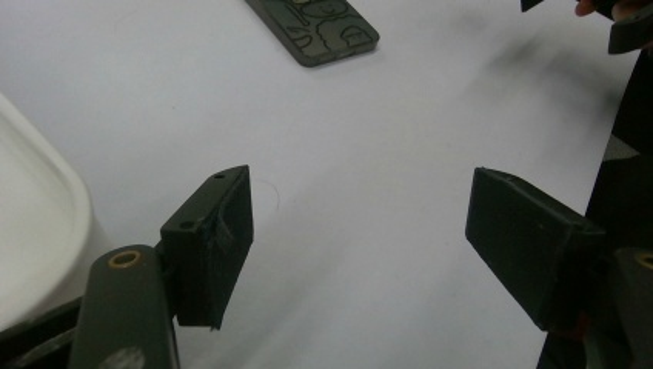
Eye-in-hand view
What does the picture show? Two black gripper jaws are held open over a white surface, with a dark, patterned, phone-case-like object lying near the top.
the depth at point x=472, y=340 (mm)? 173 millimetres
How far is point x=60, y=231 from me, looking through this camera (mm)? 156 millimetres
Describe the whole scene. An open black gripper reaches over a plain white surface, with nothing held between its jaws. A dark rectangular object with raised line drawings lies at the top, and the rounded edge of a white tray-like item shows at the left. In the top right corner, part of a hand is visible beside some black parts.
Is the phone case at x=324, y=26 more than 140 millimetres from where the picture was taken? Yes
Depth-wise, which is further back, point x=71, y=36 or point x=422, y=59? Point x=422, y=59
